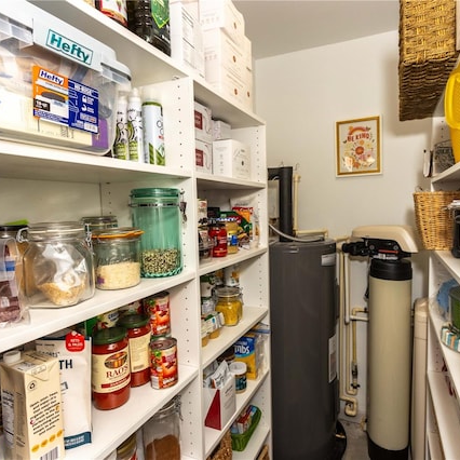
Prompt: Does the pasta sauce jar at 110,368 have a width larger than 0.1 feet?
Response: yes

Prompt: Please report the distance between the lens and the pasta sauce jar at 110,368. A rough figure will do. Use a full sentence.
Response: The distance from the camera to the pasta sauce jar at 110,368 is 3 feet.

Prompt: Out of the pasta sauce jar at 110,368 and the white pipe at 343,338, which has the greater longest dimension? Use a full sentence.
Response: Of the pasta sauce jar at 110,368 and the white pipe at 343,338, the one you would call bigger is the white pipe.

